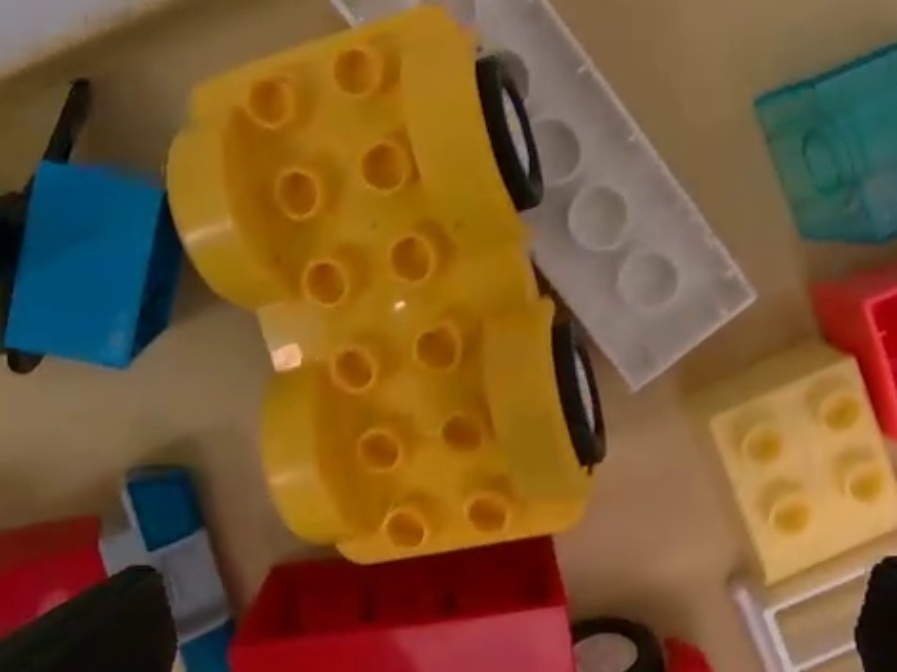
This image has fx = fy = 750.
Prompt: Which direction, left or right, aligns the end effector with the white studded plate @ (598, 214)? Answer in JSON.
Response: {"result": "right"}

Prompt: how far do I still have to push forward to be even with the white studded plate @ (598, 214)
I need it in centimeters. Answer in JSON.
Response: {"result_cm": 7.8}

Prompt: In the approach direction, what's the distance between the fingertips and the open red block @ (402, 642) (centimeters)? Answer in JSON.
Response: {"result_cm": 3.1}

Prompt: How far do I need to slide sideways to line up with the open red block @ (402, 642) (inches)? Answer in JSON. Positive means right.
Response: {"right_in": -0.9}

